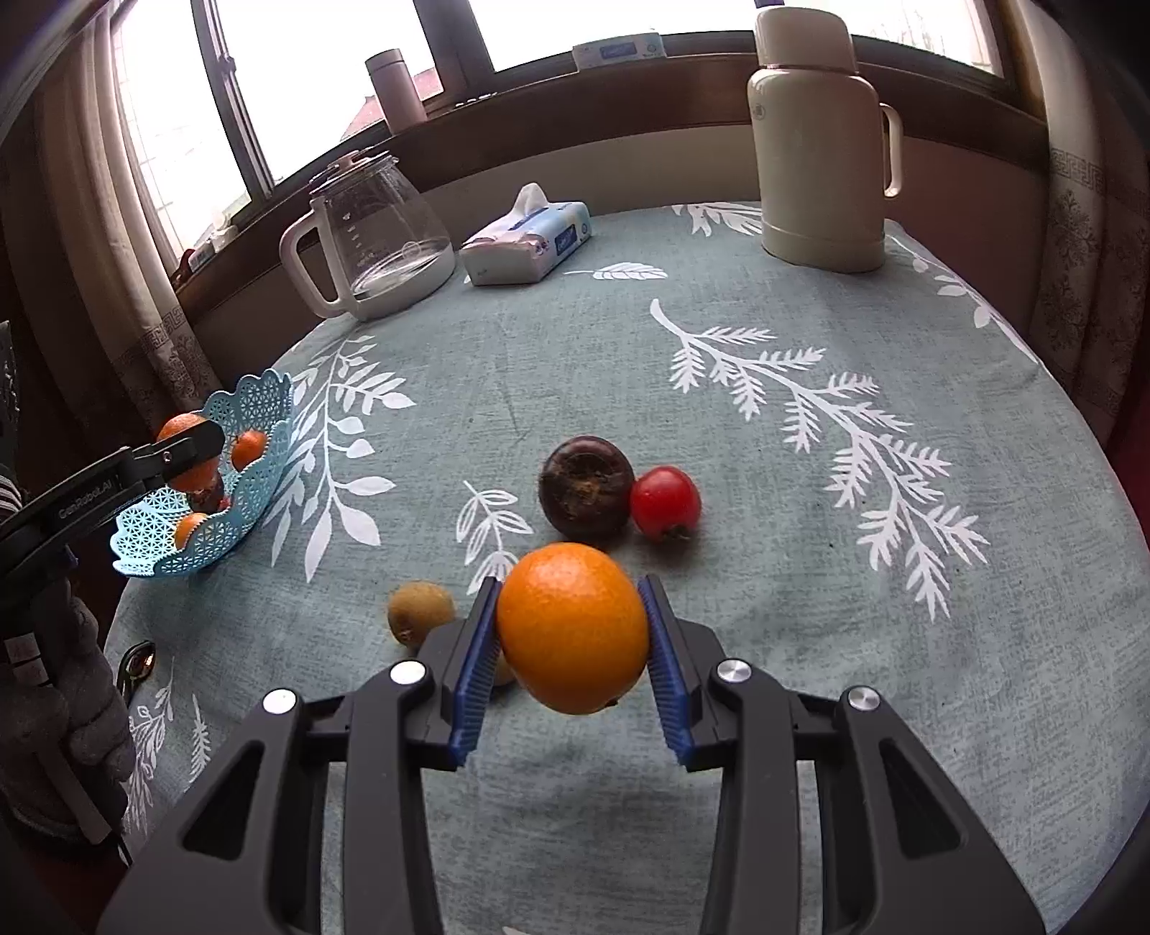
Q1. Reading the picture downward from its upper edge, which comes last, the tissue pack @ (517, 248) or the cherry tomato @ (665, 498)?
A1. the cherry tomato

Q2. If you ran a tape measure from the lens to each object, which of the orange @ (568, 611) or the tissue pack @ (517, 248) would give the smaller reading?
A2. the orange

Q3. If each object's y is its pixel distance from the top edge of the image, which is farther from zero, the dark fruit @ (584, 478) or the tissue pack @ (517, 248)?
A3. the dark fruit

